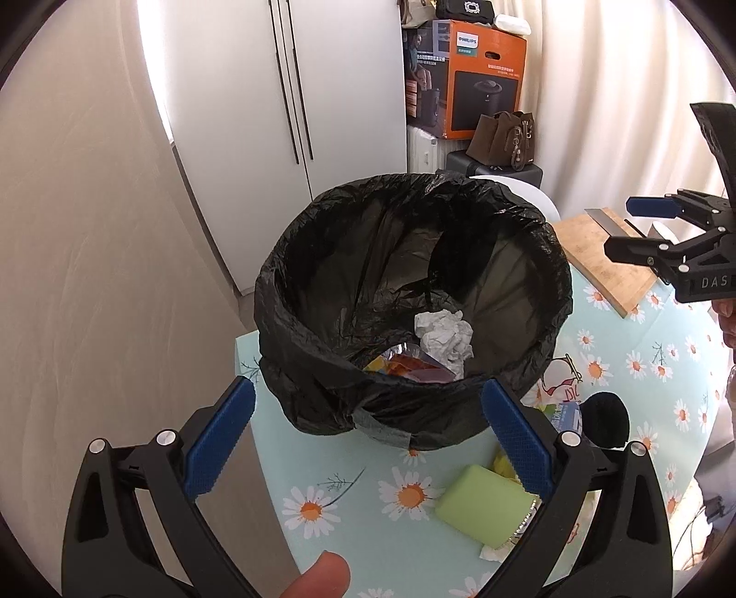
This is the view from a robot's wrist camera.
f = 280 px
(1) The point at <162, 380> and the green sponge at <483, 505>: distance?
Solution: 0.541 m
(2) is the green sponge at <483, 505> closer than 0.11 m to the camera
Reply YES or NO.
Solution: NO
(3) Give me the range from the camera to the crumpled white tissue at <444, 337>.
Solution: 0.296 m
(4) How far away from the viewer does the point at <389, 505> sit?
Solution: 0.228 m
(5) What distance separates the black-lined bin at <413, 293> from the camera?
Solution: 0.389 m
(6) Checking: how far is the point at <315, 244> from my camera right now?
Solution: 0.275 m
